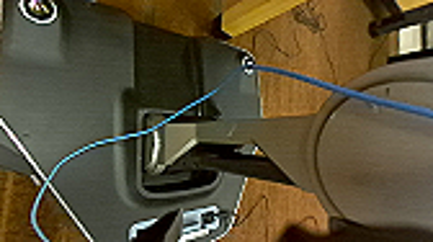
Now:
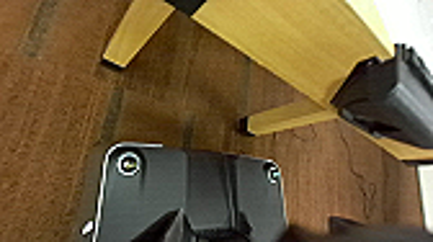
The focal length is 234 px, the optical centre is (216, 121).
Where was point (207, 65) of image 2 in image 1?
out of view
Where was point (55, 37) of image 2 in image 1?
out of view
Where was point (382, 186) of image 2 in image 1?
hidden
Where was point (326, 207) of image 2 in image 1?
hidden
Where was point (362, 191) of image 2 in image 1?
hidden
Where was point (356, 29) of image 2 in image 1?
out of view
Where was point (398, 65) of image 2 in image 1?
out of view
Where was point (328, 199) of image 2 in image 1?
hidden
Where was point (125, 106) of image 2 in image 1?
out of view
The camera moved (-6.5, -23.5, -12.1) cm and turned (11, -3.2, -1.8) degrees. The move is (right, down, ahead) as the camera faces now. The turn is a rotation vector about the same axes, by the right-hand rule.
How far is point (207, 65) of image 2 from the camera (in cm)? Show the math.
Same point in image 1: out of view, so can't triangulate
Depth ≈ 115.3 cm
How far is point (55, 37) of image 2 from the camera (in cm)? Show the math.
Same point in image 1: out of view, so can't triangulate
Depth ≈ 78.6 cm
